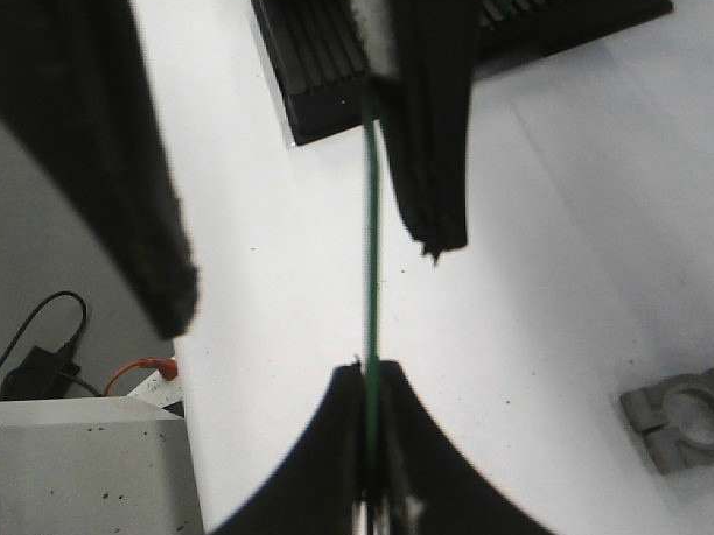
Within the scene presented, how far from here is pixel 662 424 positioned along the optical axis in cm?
26.7

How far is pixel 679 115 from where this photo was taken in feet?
1.143

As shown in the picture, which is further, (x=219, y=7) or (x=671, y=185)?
(x=219, y=7)

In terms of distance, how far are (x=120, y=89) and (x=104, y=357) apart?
1.235 m

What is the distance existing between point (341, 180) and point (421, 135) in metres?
0.285

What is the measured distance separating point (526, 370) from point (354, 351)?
9.1cm

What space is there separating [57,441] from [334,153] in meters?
0.470

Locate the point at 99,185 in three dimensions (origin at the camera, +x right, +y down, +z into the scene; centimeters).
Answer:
(-3.4, -1.1, 7.6)

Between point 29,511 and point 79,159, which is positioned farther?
point 29,511

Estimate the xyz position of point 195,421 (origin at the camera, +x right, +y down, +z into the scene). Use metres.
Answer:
(-0.087, 0.083, 0.313)

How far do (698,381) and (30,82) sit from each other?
29.7cm

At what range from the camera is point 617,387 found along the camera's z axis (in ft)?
0.945

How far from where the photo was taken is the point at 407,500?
6.9 centimetres

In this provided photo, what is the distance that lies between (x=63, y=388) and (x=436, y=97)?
1.276 meters

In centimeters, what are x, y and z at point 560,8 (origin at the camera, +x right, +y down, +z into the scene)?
(12.9, -16.5, 36.4)

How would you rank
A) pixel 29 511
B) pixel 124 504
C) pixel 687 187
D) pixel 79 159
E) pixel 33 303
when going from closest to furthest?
pixel 79 159 < pixel 687 187 < pixel 29 511 < pixel 124 504 < pixel 33 303

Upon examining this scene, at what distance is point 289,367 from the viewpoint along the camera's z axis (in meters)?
0.318

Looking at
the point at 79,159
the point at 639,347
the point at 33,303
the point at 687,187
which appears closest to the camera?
the point at 79,159

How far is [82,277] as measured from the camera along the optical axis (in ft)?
4.188

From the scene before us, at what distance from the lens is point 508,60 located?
15.05 inches

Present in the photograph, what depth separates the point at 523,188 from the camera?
34.5 centimetres

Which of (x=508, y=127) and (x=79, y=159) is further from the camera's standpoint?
(x=508, y=127)

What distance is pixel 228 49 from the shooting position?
43.4cm
